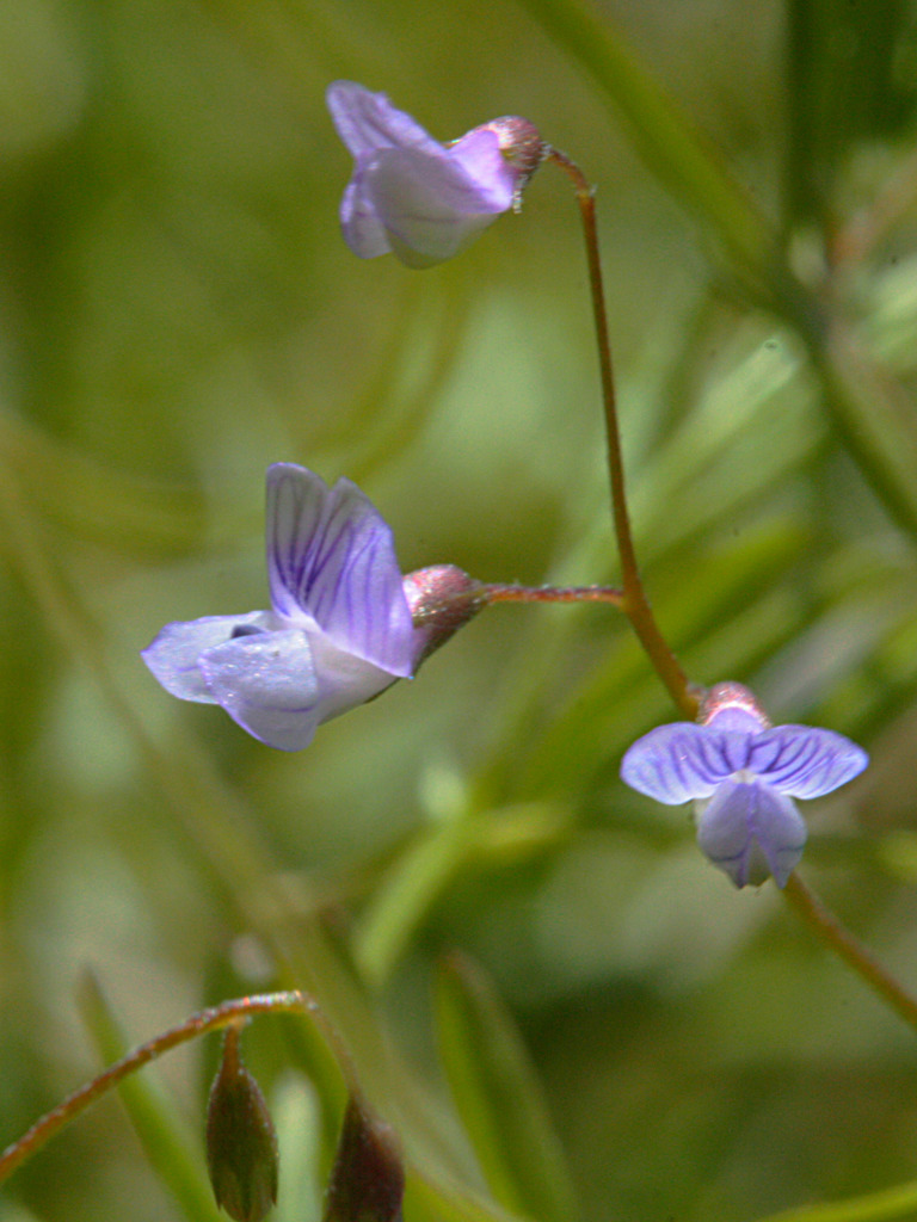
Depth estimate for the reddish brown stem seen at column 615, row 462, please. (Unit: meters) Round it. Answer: About 0.04m.
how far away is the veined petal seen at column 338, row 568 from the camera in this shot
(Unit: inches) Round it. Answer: About 2in.
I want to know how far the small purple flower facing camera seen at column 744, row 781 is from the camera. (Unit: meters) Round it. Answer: About 0.04m.
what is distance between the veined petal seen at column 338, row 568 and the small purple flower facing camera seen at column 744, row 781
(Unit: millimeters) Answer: About 9mm.
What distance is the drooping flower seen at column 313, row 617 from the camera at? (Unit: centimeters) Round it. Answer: About 5cm.
